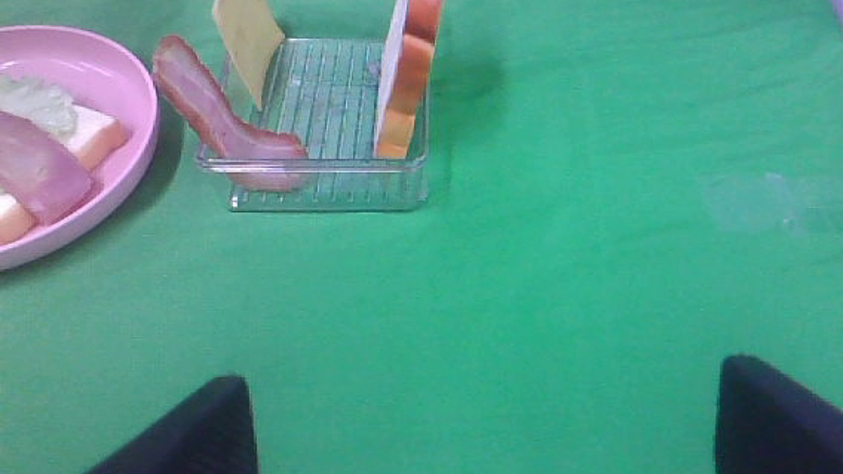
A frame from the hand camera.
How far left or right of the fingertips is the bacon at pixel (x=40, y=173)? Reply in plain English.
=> The off-center distance of the bacon at pixel (x=40, y=173) from the gripper centerline is 24.8 centimetres to the left.
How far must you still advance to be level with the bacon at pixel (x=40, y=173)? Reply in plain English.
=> The gripper's remaining advance to be level with the bacon at pixel (x=40, y=173) is 32.5 centimetres.
